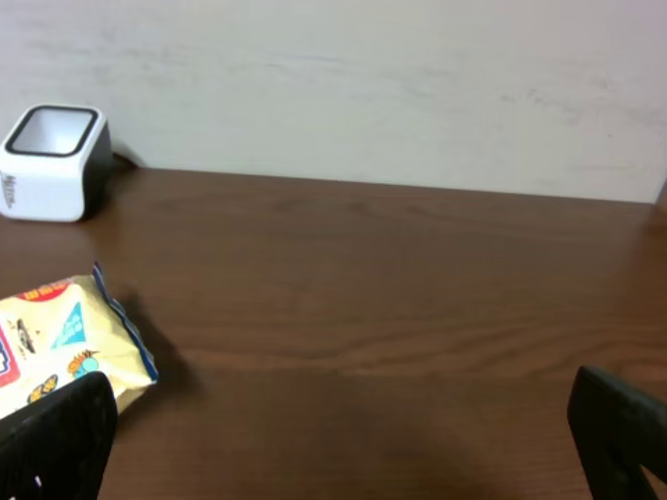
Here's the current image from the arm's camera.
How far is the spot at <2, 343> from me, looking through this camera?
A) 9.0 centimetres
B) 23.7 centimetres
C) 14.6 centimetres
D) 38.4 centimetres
B
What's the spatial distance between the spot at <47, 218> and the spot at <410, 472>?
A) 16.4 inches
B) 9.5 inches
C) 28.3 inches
A
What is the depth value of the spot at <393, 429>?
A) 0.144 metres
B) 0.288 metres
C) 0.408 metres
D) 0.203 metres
B
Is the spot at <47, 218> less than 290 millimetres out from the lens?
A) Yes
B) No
B
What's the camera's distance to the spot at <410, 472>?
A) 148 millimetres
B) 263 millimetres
B
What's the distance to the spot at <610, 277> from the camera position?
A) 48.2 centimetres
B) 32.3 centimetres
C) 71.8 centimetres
A
